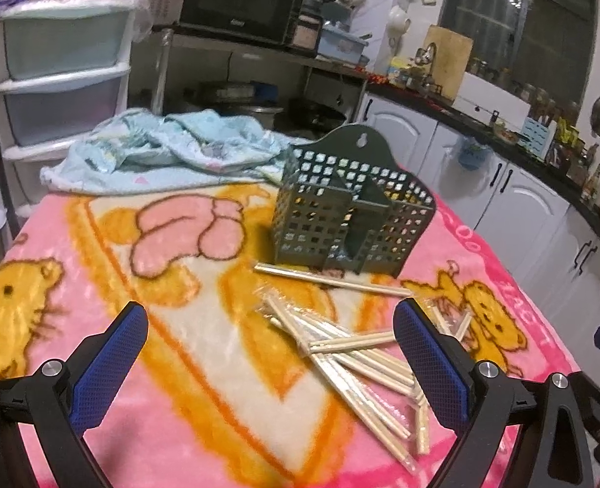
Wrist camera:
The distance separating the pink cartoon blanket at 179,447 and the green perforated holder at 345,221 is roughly 26.9 cm.
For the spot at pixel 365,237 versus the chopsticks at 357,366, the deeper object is the spot at pixel 365,237.
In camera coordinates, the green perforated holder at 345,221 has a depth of 33.0 cm.
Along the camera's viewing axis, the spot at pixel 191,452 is 16.0 cm out.
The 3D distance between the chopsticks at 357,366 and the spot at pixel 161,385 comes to 16.7 cm.
